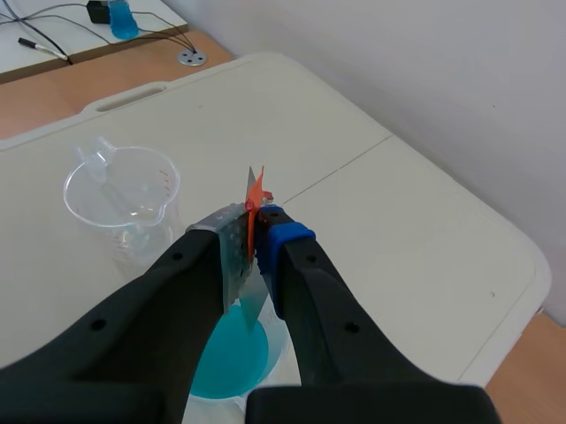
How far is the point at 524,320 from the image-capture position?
371 mm

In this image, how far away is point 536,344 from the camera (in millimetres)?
598

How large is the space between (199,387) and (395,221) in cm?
28.2

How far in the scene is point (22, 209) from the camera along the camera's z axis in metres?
0.365

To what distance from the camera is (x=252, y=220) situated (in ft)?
0.413

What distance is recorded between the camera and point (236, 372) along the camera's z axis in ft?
0.939

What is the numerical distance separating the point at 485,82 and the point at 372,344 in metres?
0.574

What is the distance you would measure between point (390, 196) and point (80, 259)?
1.184 ft

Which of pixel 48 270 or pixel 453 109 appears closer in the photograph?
pixel 48 270

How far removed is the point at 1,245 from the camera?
0.340 meters

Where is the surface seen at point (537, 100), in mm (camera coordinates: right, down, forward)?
(346, -153, 475)

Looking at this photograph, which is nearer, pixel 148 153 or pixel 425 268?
pixel 148 153

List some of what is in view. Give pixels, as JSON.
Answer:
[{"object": "orange handle", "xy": [255, 189]}]

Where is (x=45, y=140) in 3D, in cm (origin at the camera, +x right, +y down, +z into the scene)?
(-29.7, -8.5, 41.8)

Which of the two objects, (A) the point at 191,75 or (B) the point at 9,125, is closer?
(A) the point at 191,75

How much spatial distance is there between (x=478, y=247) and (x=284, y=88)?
0.357m

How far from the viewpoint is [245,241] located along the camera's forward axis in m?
0.125

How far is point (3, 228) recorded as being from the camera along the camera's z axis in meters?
0.350
